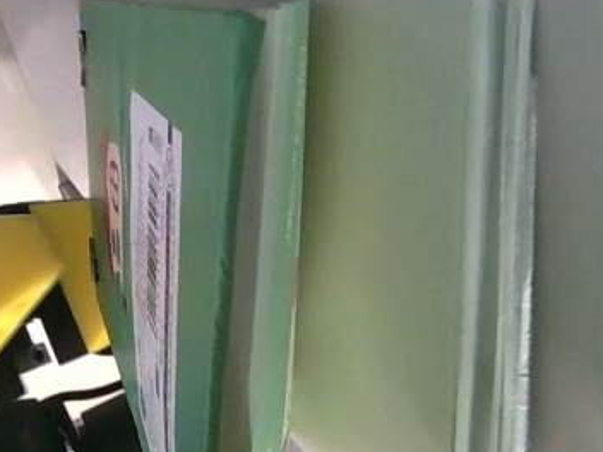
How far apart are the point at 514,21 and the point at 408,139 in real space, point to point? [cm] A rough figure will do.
2 cm
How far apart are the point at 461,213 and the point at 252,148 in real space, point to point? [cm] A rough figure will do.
3 cm
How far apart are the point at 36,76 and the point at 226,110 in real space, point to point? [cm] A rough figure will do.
44 cm
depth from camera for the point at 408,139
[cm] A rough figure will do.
9 cm
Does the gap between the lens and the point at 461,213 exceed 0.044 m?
Yes
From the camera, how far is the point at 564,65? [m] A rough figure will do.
0.08 m
